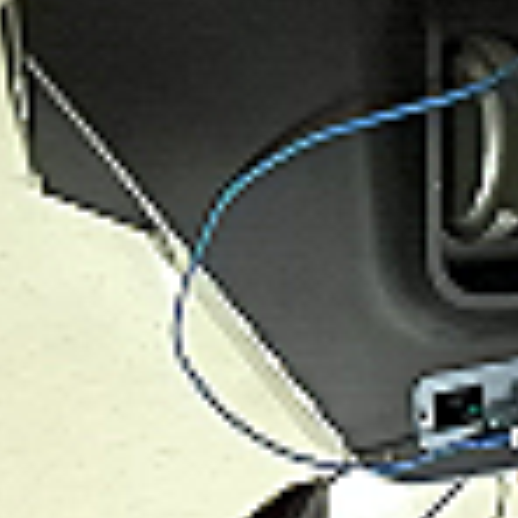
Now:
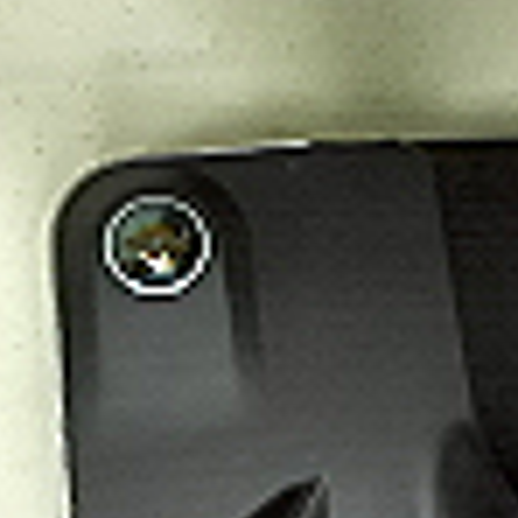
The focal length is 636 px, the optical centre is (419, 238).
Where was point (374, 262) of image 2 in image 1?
out of view
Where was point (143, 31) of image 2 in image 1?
out of view
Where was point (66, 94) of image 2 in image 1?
out of view
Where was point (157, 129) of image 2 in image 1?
out of view
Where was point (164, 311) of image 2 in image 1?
out of view
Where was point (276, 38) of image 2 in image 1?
out of view
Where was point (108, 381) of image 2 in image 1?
out of view
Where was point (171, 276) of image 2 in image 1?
out of view
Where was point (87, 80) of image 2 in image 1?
out of view
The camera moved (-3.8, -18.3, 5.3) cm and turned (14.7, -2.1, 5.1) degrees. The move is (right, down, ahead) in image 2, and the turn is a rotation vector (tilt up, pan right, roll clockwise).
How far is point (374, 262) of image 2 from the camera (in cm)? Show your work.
In image 1: out of view, so can't triangulate
Estimated depth ~ 39.3 cm
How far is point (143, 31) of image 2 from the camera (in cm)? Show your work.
In image 1: out of view, so can't triangulate
Estimated depth ~ 63.7 cm
